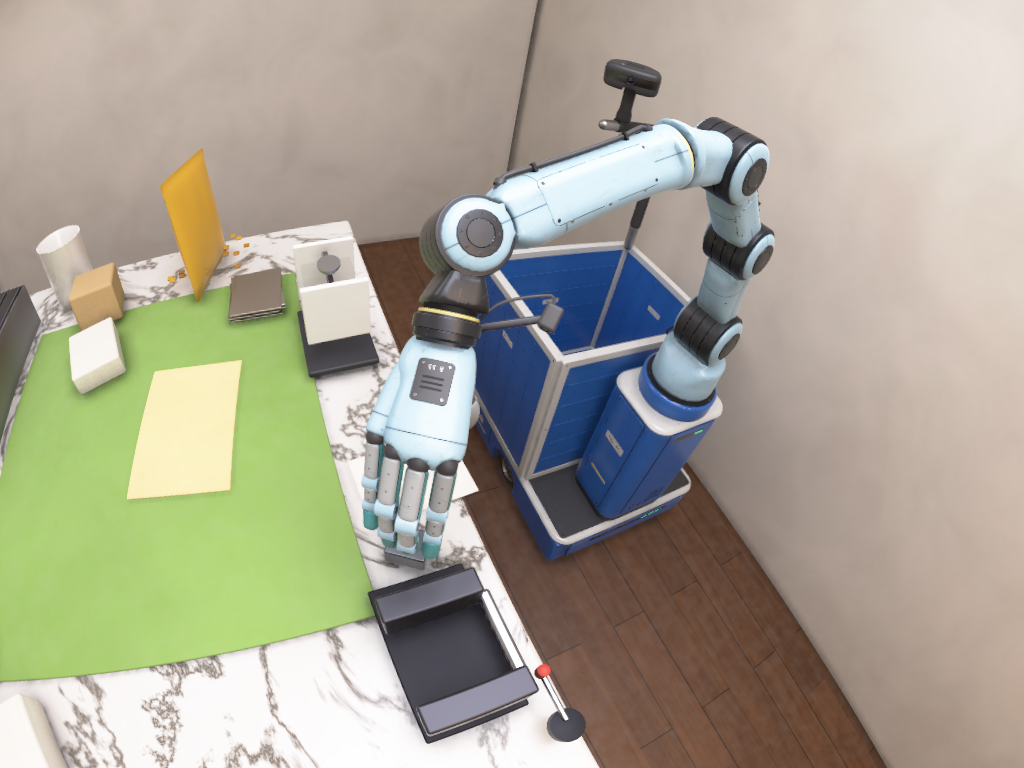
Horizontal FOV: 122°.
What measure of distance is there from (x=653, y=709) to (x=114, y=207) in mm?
3022

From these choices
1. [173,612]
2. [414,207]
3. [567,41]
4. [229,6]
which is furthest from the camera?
[414,207]

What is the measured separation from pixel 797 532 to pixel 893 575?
0.384 metres

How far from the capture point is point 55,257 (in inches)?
29.99

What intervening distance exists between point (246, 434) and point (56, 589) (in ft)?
1.461

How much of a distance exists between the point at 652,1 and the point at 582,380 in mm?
1456

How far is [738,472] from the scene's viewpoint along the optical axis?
1.579 m

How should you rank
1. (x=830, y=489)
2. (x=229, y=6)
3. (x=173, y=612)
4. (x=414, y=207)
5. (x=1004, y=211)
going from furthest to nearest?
(x=414, y=207) > (x=229, y=6) > (x=830, y=489) > (x=1004, y=211) > (x=173, y=612)

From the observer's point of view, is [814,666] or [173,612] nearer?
[173,612]

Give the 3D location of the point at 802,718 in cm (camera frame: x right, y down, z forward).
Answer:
(96.5, 111.1, 111.7)

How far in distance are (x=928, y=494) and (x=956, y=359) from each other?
370mm

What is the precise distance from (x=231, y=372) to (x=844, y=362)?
150.4 centimetres

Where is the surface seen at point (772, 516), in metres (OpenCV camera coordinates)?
(0.903, 0.459, 1.456)

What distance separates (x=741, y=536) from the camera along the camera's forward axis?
1605mm

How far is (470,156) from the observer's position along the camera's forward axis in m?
2.443

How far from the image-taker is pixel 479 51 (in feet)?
6.568

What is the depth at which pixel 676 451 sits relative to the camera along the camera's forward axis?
1175 mm

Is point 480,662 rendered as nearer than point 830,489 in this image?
Yes

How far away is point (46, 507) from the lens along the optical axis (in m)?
0.538

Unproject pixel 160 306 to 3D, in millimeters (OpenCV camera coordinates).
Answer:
(-834, -184, 919)

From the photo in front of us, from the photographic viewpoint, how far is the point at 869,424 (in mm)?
1075

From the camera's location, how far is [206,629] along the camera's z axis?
1.665 feet

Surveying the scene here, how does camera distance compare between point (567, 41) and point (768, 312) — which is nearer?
point (768, 312)
